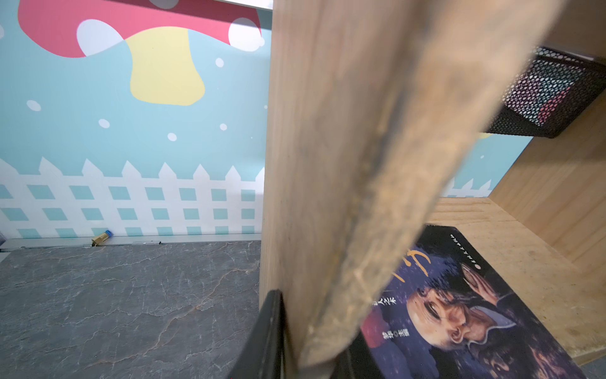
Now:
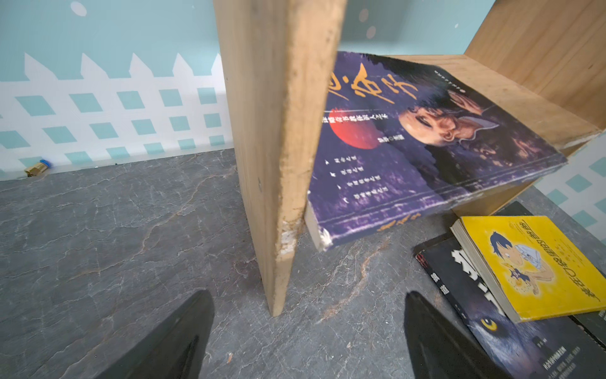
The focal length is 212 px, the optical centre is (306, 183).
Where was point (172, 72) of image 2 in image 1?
[225, 177]
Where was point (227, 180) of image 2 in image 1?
[248, 276]
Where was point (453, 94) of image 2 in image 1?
[467, 271]
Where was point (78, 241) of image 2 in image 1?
[107, 322]
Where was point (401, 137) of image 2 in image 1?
[407, 333]
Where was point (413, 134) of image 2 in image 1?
[419, 328]
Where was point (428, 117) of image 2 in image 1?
[437, 304]
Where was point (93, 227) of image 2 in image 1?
[123, 309]
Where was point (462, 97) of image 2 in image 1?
[476, 277]
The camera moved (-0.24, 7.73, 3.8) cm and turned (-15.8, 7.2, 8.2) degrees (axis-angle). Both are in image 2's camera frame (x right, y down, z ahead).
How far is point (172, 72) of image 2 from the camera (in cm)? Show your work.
Match in image 1: (225, 177)
Lens distortion: small, but non-square pixels can throw off triangulation
Depth by eye ~ 35.5 cm
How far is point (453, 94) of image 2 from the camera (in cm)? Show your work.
Match in image 1: (467, 271)
Lens distortion: small, but non-square pixels can throw off triangulation
Depth by eye ~ 20.0 cm
